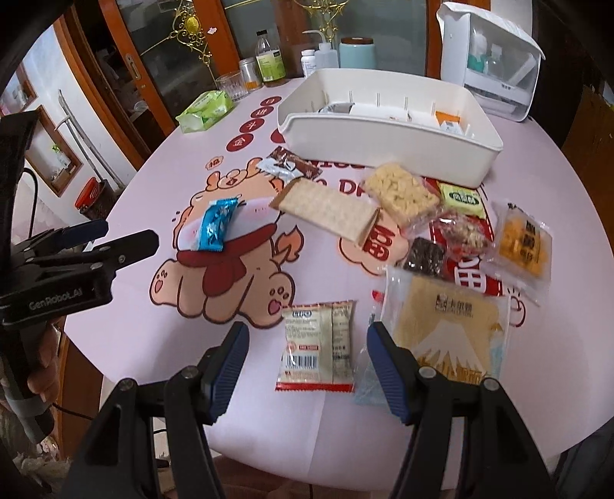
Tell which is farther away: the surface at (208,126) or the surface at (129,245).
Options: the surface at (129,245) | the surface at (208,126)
the surface at (208,126)
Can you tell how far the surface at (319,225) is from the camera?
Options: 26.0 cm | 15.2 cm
26.0 cm
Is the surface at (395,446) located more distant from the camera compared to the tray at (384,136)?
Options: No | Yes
No
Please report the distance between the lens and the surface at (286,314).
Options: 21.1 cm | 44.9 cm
21.1 cm
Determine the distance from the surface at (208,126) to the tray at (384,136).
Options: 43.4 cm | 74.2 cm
43.4 cm
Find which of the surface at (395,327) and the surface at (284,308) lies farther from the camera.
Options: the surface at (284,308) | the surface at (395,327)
the surface at (284,308)
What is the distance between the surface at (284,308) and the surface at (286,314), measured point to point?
0.6 cm.
